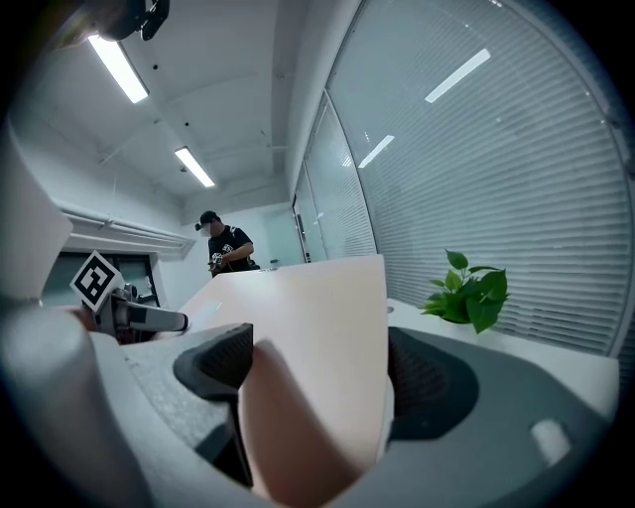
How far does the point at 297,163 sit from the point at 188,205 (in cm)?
351.6

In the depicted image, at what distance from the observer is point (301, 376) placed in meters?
0.064

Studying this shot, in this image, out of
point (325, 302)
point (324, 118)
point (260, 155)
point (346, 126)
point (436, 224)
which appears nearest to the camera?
point (325, 302)

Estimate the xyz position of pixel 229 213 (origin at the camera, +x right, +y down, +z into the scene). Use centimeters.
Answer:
(-237.9, -105.7, 363.1)

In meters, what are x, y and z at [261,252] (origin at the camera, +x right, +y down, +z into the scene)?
(-1.458, -0.011, 3.724)

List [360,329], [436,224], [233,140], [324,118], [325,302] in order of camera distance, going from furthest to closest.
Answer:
1. [233,140]
2. [324,118]
3. [436,224]
4. [325,302]
5. [360,329]

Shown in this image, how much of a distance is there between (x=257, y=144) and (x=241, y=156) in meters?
0.493

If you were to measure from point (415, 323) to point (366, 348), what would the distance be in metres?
0.469

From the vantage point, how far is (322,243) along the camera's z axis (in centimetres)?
202.0

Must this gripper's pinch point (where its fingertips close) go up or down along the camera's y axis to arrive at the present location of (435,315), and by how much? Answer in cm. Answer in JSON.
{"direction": "down", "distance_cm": 8.0}

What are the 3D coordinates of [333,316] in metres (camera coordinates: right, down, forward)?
(0.011, 0.042, 0.094)

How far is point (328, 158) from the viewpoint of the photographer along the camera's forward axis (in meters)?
1.247

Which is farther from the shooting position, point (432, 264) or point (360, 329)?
point (432, 264)

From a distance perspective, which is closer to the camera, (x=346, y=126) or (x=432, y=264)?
(x=432, y=264)

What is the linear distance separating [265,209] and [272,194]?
47.8 centimetres

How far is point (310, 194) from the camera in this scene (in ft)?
6.860

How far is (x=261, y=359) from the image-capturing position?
3.01 inches

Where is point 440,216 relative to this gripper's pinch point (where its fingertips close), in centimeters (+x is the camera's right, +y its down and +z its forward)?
(48.4, -19.4, 37.4)

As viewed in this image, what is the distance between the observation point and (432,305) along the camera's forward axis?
0.274m

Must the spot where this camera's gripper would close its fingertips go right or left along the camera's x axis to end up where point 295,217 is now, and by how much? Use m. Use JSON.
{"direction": "left", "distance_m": 0.608}

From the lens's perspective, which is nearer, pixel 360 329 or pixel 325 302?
pixel 360 329

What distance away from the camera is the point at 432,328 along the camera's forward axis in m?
0.344

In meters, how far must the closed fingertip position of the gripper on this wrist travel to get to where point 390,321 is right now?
0.475

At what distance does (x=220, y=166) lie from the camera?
9.331 ft

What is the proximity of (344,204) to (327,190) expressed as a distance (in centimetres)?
37.3

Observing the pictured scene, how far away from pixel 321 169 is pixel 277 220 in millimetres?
2666

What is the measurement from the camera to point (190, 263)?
3293mm
